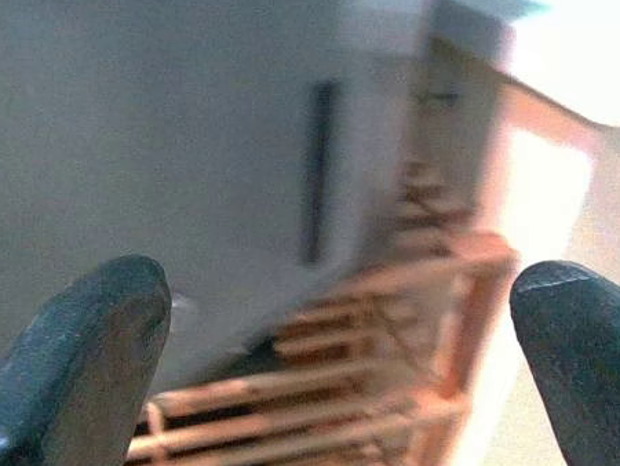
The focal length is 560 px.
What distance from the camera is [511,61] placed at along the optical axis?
1.304ft

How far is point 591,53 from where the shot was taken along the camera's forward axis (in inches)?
12.90

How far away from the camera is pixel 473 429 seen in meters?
0.54

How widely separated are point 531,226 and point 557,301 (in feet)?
1.17

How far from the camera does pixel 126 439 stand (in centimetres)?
8.7

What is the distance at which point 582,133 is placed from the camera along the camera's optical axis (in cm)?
35.5

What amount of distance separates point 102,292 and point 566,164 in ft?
1.19

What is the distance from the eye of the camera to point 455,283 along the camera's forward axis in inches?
18.99

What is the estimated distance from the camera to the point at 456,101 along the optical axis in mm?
480

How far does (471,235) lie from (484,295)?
2.22 inches

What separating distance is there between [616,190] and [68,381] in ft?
1.23

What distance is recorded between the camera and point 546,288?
0.09 metres

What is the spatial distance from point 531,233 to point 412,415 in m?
0.20

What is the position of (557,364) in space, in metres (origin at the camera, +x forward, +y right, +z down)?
(0.088, 0.039, 0.021)

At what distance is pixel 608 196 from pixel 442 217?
0.425ft

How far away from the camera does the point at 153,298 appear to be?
0.09m

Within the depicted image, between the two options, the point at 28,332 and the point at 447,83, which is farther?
the point at 447,83

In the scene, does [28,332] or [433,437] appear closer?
[28,332]

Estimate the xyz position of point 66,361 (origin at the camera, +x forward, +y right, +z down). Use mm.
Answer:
(65, -28, 15)

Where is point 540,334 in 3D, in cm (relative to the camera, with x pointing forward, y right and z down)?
(9.3, 3.8, 1.7)
